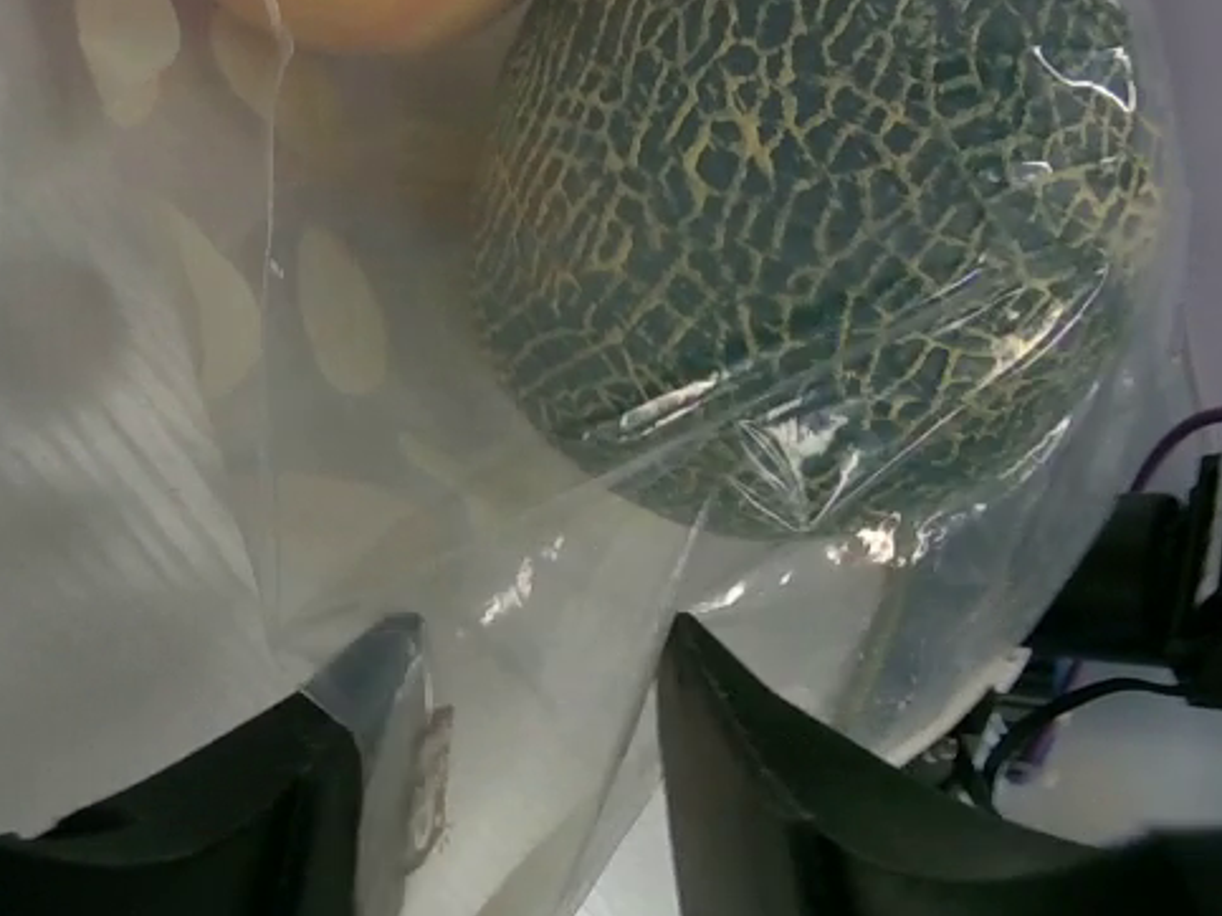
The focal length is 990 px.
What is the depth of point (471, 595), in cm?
19.7
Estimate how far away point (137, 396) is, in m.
0.158
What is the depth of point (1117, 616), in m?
0.330
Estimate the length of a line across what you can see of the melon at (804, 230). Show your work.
Physical size ~ 9.7 cm
Opposite edges: (476, 230), (1149, 230)
Size in pixels = 1149 - 476 = 673 px
